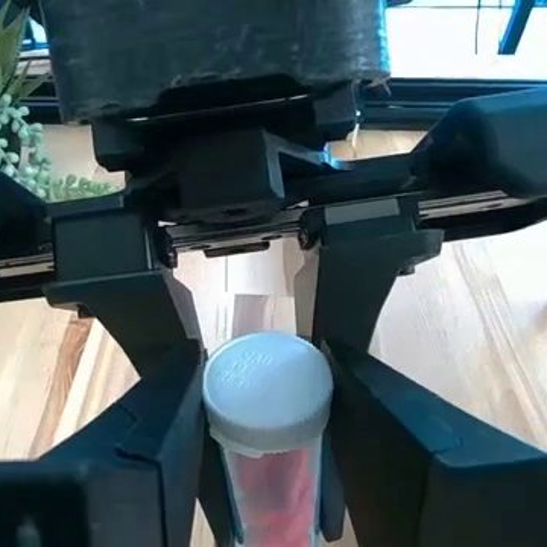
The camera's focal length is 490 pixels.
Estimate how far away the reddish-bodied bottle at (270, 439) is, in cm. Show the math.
Real size ≈ 2.0 cm
Edges: (213, 439), (322, 439)
Size in pixels = 322 − 213 = 109 px
Depth = focal length × real size ÷ size in pixels = 490 × 2.0 ÷ 109 = 9.0 cm
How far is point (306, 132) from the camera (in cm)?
10.8
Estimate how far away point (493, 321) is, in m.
0.304
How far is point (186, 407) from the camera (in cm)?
7.7
